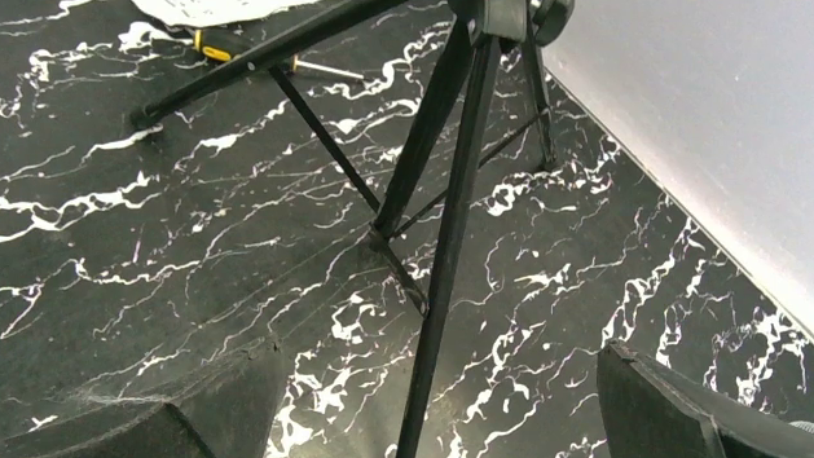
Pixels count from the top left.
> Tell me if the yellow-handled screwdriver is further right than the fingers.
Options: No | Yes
No
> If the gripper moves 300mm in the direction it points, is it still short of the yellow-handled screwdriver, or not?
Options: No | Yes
Yes
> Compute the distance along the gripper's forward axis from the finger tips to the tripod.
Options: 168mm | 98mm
168mm
